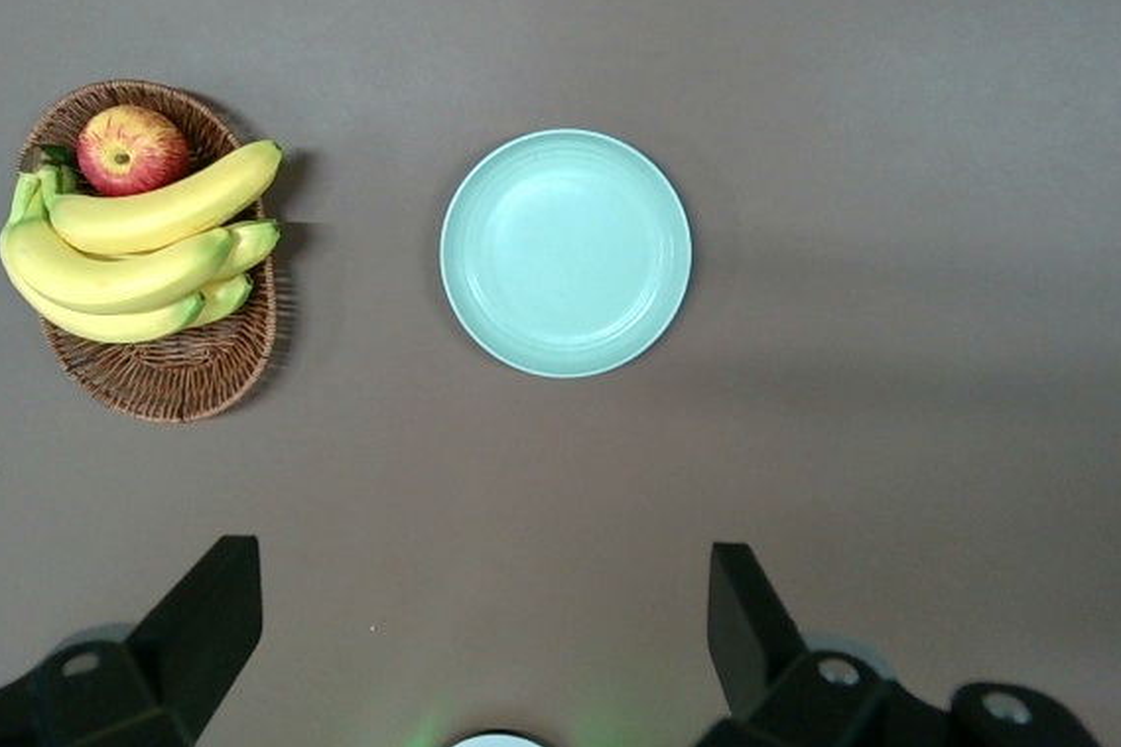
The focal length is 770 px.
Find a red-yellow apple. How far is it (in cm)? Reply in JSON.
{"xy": [131, 148], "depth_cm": 56.0}
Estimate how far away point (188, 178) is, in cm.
56.3
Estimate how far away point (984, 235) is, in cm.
61.1
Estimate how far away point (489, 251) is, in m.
0.629
